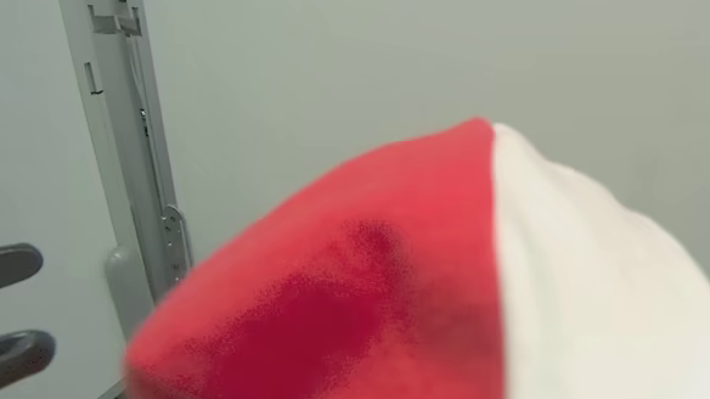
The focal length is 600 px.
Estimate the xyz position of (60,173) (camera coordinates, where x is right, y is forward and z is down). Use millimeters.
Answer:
(-295, 687, -29)

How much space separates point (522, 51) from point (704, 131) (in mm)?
192

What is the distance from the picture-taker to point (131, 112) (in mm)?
804

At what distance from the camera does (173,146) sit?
2.742ft

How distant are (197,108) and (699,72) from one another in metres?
0.584

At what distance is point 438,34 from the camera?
1.947 ft

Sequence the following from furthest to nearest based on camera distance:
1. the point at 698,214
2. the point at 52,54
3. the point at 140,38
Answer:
the point at 140,38 > the point at 52,54 > the point at 698,214

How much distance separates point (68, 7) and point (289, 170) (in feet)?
0.922

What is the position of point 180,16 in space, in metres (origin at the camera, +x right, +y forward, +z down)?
(-0.199, 0.740, -0.215)

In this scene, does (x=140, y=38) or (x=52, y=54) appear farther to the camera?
(x=140, y=38)

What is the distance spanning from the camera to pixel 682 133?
0.514 metres

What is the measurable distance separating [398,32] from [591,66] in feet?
0.666

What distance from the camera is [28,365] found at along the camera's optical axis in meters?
0.170

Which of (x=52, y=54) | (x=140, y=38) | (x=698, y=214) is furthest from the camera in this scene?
(x=140, y=38)

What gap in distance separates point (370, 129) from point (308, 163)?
10.0 centimetres

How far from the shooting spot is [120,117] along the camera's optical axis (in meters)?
0.791

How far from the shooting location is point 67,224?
70.8 cm

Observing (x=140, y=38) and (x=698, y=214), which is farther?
(x=140, y=38)

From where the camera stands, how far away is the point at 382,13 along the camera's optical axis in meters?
0.614

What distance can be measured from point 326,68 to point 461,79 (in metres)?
0.158

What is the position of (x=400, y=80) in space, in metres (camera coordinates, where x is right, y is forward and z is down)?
(0.048, 0.638, -0.127)

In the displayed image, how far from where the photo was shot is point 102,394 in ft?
2.625
